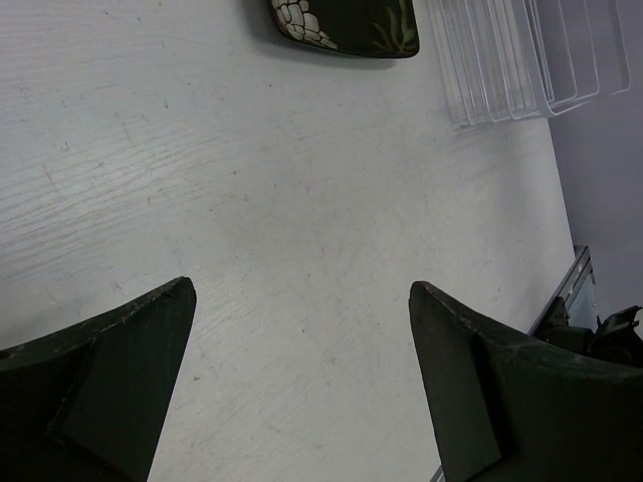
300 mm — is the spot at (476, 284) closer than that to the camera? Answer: No
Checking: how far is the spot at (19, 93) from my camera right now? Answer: 207 mm
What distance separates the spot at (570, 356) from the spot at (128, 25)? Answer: 284 mm
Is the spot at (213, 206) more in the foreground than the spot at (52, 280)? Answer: No
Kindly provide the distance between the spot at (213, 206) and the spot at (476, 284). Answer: 383 mm
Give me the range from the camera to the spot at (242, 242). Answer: 292 mm
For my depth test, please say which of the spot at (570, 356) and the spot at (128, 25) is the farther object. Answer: The spot at (128, 25)
